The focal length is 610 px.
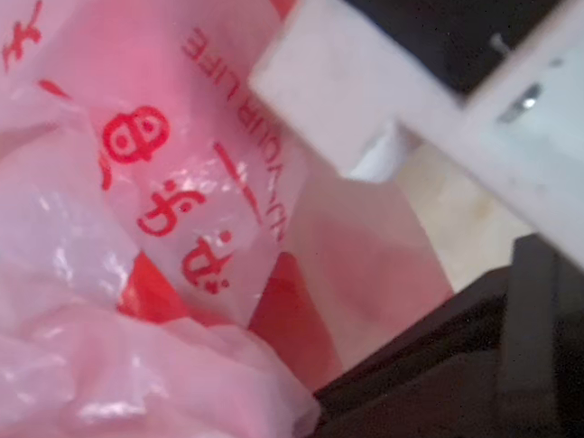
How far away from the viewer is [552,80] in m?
0.111

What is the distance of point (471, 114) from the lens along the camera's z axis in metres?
0.108

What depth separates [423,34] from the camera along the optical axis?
0.109m

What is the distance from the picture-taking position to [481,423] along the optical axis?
0.121m

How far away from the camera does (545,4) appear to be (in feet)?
0.335

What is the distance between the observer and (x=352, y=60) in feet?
0.370
